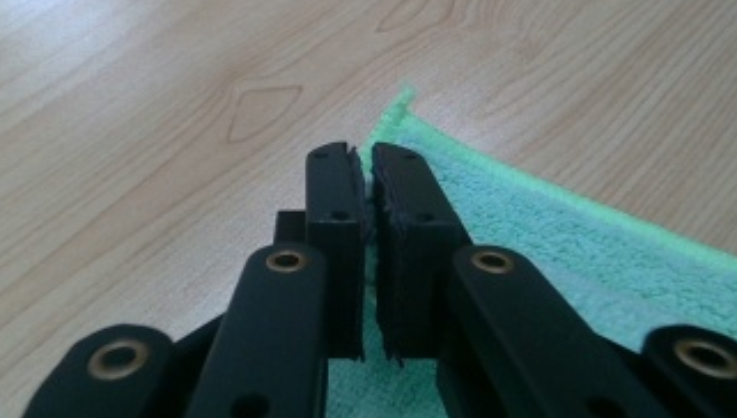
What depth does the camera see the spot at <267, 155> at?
Approximately 15.1 centimeters.
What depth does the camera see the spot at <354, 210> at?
Approximately 9.2 centimeters.
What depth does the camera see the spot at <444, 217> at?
Approximately 8.9 centimeters.
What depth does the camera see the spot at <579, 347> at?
Approximately 6.3 centimeters.
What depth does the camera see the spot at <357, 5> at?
Approximately 18.2 centimeters.
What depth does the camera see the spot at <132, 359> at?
Approximately 6.2 centimeters.
